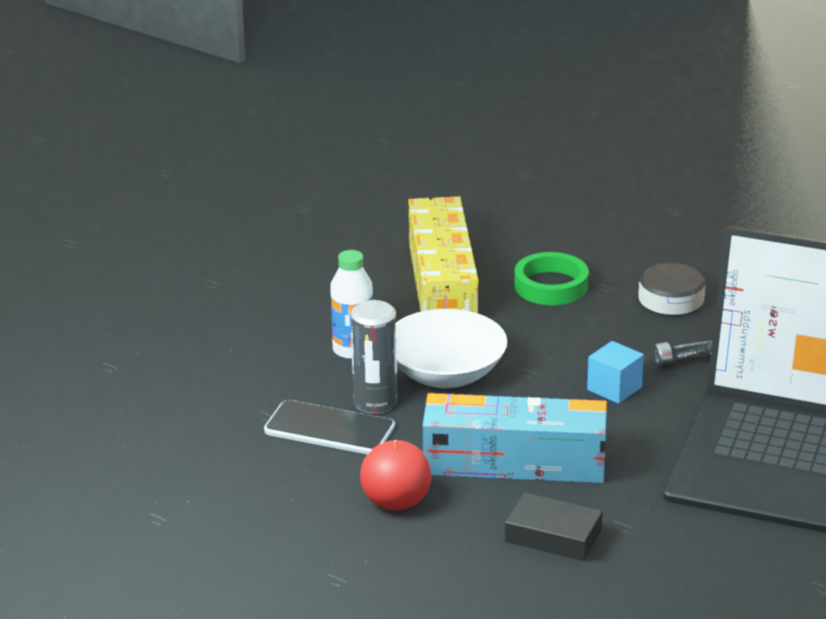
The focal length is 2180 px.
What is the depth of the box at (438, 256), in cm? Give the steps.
Real size ≈ 8.1 cm
Edges: (412, 261), (471, 252)
Size in pixels = √((471 − 412)² + (261 − 252)²) = 60 px
Distance = focal length × real size ÷ size in pixels = 2180 × 8.1 ÷ 60 = 294.3 cm
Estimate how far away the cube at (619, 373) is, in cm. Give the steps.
Real size ≈ 7.3 cm
Edges: (589, 360), (641, 383)
Size in pixels = √((641 − 589)² + (383 − 360)²) = 57 px
Distance = focal length × real size ÷ size in pixels = 2180 × 7.3 ÷ 57 = 279.2 cm
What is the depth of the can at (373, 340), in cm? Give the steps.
Real size ≈ 14.0 cm
Edges: (373, 300), (375, 413)
Size in pixels = √((375 − 373)² + (413 − 300)²) = 113 px
Distance = focal length × real size ÷ size in pixels = 2180 × 14.0 ÷ 113 = 270.1 cm
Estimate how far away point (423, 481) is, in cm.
243.8
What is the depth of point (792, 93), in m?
3.38
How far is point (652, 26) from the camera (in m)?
3.61
